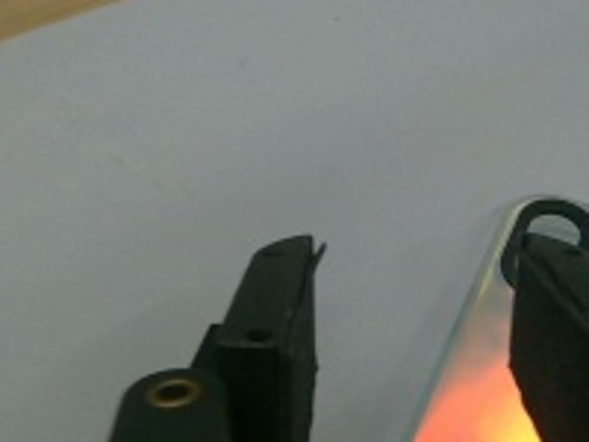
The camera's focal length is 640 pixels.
The spot at column 92, row 313 appears at a camera distance of 165 mm.
The spot at column 45, row 78 appears at a camera distance of 229 mm.
The spot at column 578, row 60 appears at a camera distance of 215 mm.
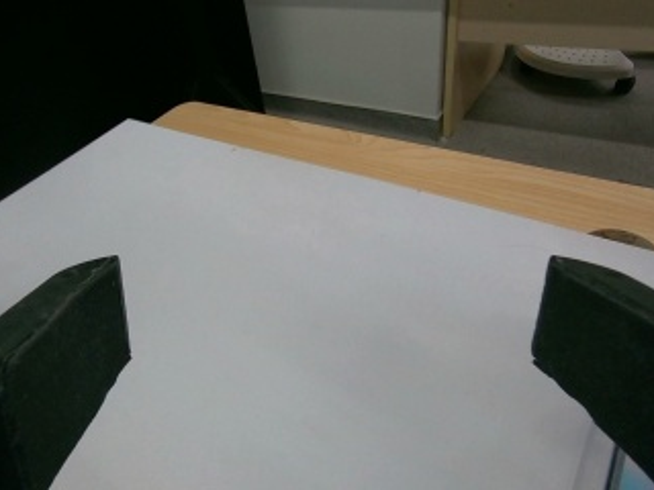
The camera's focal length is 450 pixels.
The spot at column 612, row 56 appears at a camera distance of 1553 mm.
The spot at column 391, row 25 appears at a camera distance of 1360 mm.
The spot at column 485, row 166 appears at a camera distance of 429 mm.
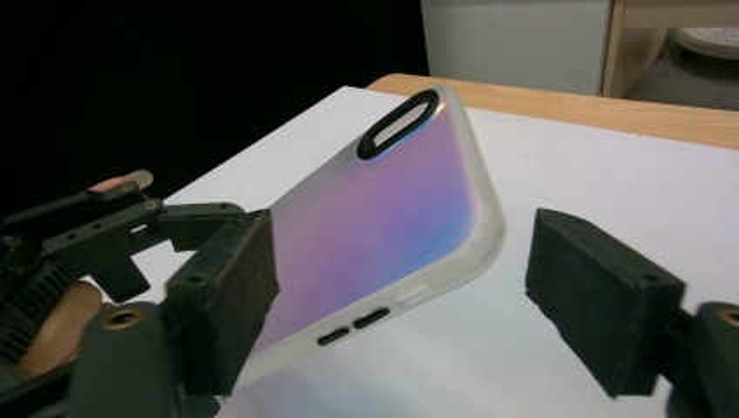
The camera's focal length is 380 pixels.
The spot at column 691, row 75 appears at a camera distance of 1413 mm.
The spot at column 476, row 291 appears at a camera distance of 253 mm.
The spot at column 596, row 244 appears at a camera distance of 83 mm.
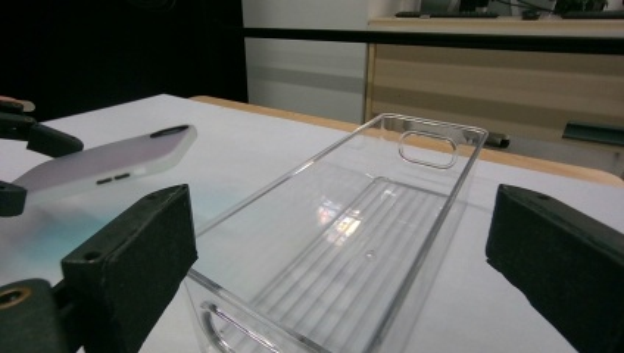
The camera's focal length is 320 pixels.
The spot at column 236, row 15 appears at a camera distance of 1559 mm.
The spot at column 508, row 290 appears at a camera distance of 209 mm.
The spot at column 420, row 27 appears at a camera distance of 1290 mm.
